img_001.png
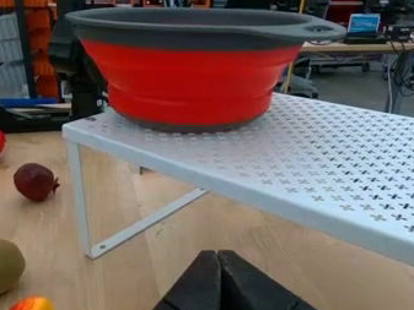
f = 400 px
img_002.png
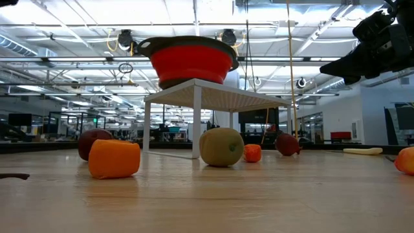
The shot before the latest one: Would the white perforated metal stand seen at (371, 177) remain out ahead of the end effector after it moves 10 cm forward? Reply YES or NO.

YES

